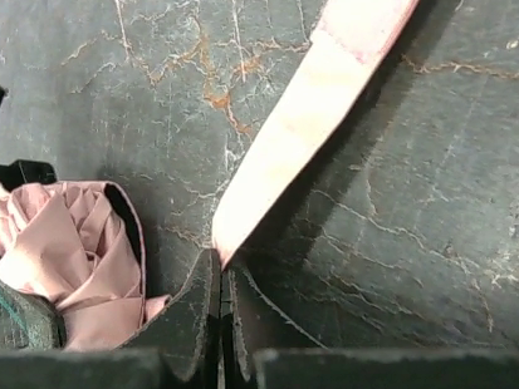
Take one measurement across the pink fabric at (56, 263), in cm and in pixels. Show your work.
Physical size ≈ 4.4 cm
Endpoints: (10, 286), (124, 230)
Apparent size = √((124 − 10)² + (286 − 230)²) = 127 px
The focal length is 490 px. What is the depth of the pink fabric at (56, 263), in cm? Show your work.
Distance = focal length × physical size ÷ apparent size = 490 × 4.4 ÷ 127 = 17.0 cm
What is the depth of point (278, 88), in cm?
14.0
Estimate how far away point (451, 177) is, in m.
0.098
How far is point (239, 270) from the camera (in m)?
0.127
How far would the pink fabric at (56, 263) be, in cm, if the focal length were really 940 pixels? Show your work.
Distance = focal length × physical size ÷ apparent size = 940 × 4.4 ÷ 127 = 32.6 cm
